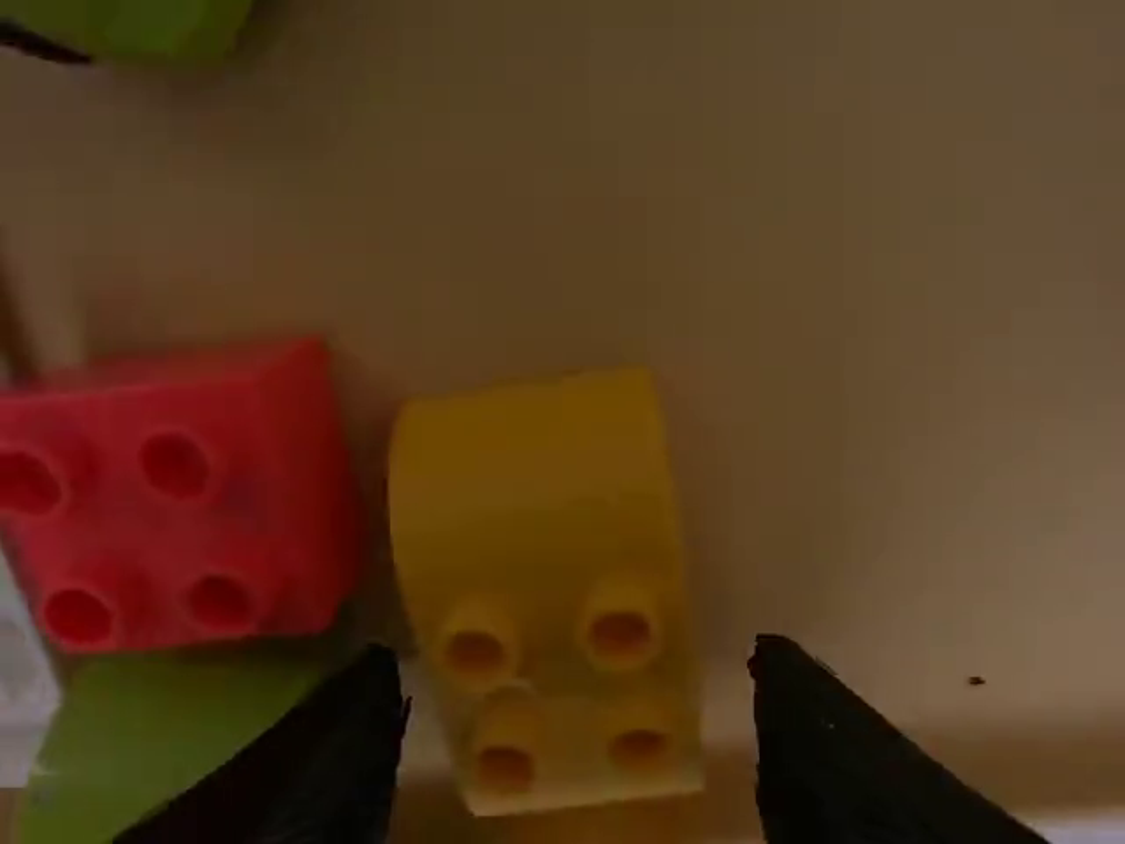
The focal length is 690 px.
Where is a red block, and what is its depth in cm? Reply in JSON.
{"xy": [181, 509], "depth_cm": 7.2}
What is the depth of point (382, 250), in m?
0.083
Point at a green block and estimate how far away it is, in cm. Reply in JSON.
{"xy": [169, 30], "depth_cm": 6.3}
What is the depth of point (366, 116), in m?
0.078
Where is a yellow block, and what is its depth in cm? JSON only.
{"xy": [537, 531], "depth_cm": 7.7}
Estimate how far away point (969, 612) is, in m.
0.101
